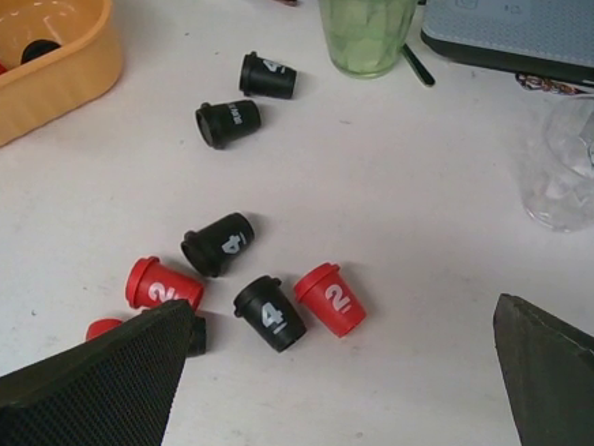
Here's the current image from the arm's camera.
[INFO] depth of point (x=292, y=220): 16 in
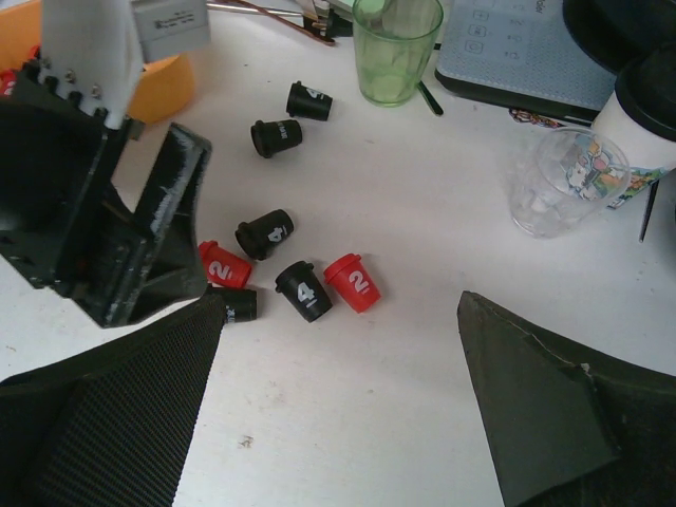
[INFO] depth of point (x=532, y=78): 16 in
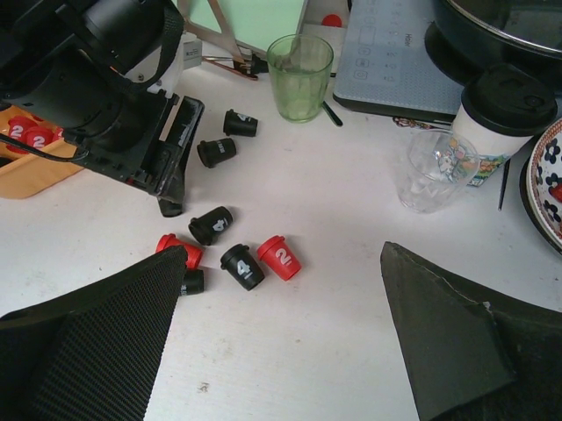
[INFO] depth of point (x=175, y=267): 5 in
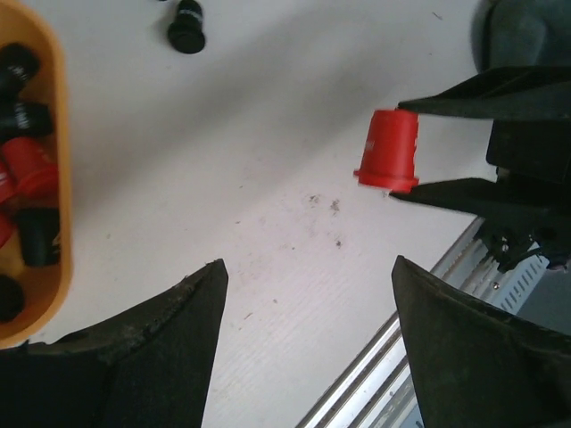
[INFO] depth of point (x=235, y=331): 13 in
